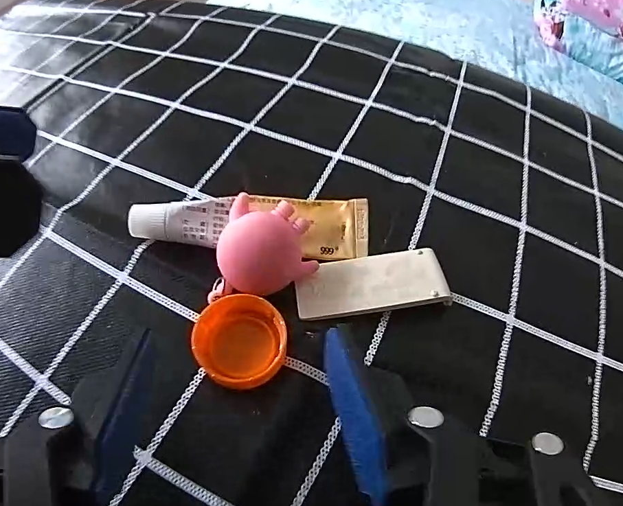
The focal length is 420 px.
depth order the surface at x=431, y=421 vs the surface at x=66, y=383 - farther	the surface at x=66, y=383
farther item, the surface at x=79, y=42 vs the surface at x=191, y=474	the surface at x=79, y=42
closer one (the surface at x=34, y=316, the surface at x=182, y=176)	the surface at x=34, y=316
the surface at x=197, y=496 depth value	11.0 centimetres
spatial distance the surface at x=431, y=421 to the surface at x=182, y=176	15.4 centimetres
